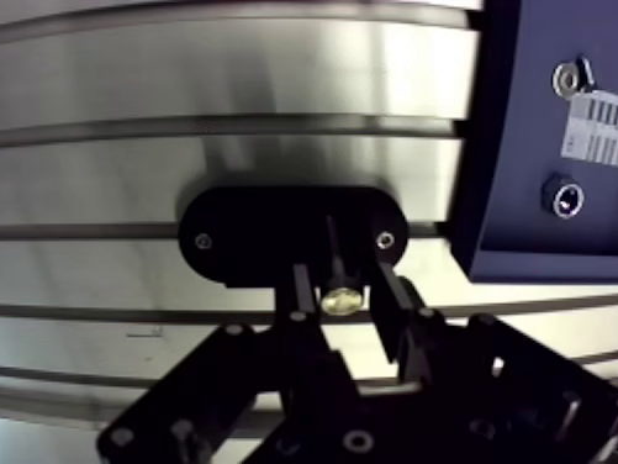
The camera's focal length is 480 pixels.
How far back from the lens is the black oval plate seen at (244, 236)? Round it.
I'd estimate 20 cm.
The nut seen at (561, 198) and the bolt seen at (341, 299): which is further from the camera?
The nut.
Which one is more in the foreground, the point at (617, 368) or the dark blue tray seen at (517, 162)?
Should be the dark blue tray seen at (517, 162).
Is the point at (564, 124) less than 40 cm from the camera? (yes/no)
yes
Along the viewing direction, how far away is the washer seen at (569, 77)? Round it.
I'd say 19 cm.
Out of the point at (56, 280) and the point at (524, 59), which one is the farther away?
The point at (56, 280), it's more distant.
